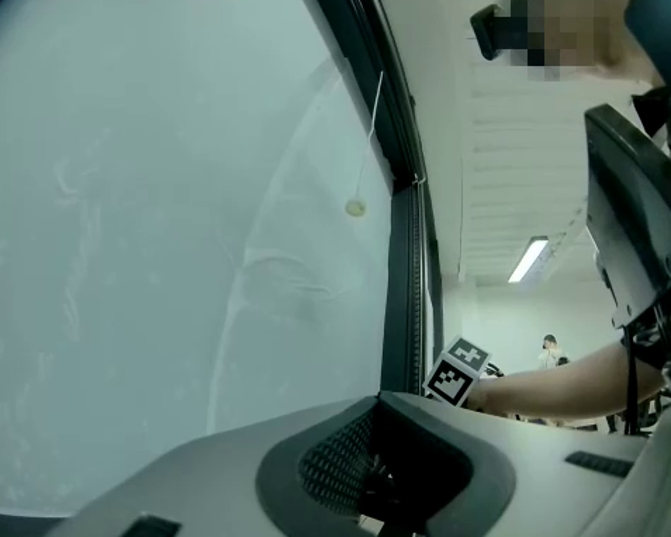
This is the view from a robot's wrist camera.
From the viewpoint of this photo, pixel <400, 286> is 509 mm away.
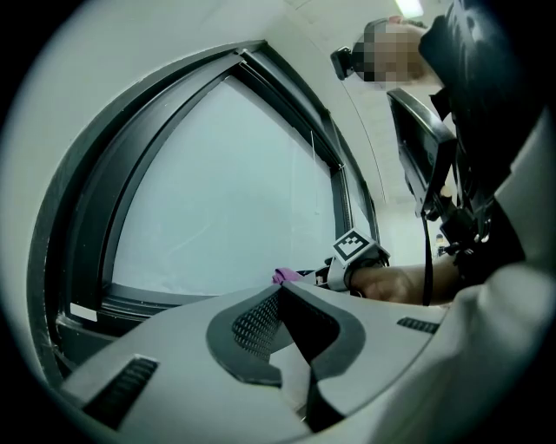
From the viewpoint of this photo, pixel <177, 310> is 56 mm away.
